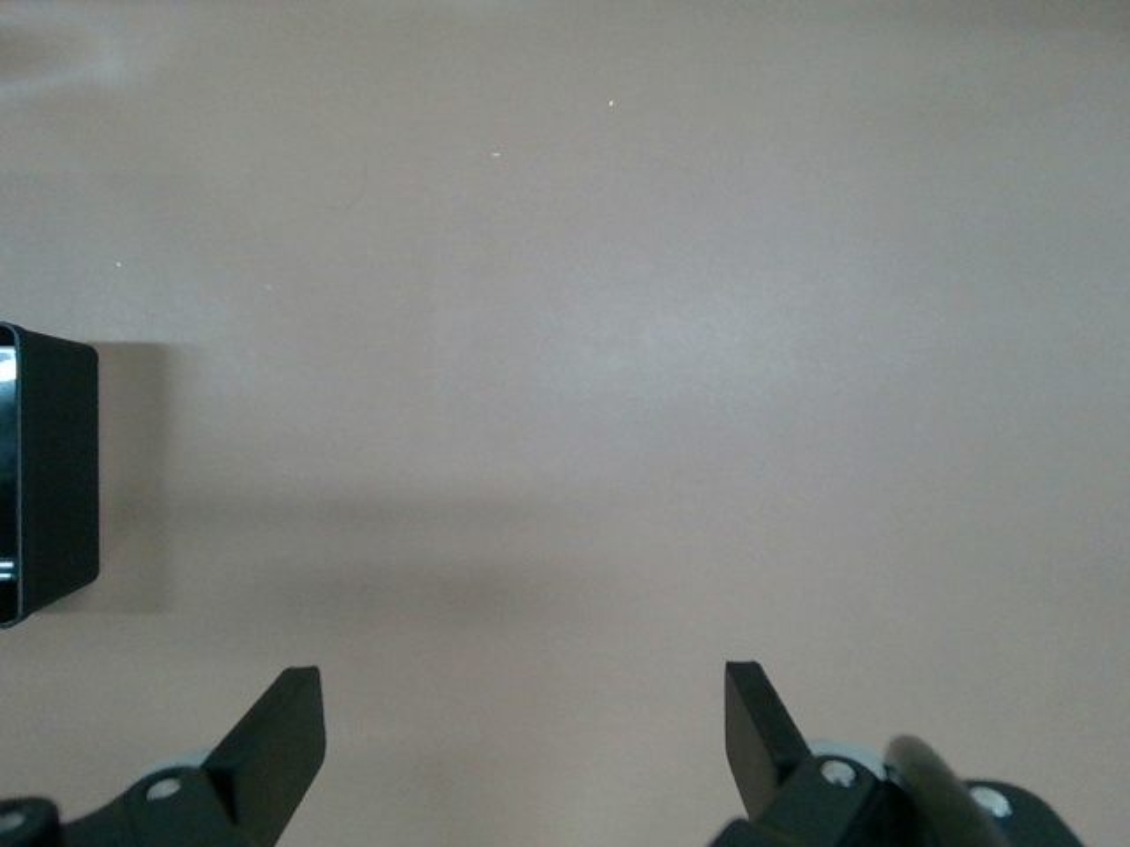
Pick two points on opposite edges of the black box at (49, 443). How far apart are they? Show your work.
Actual span ≈ 21.8 cm
Edge pixels: (49, 337), (49, 602)
Span in the image = 602 - 337 = 265 px
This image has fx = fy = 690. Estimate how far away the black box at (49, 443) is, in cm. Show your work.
Depth = focal length · actual span / span in the image = 690 · 21.8 / 265 = 56.8 cm
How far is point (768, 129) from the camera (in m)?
0.612
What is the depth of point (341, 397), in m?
0.627
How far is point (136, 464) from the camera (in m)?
0.632
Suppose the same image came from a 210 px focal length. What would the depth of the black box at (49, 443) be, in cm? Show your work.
Depth = focal length · actual span / span in the image = 210 · 21.8 / 265 = 17.3 cm
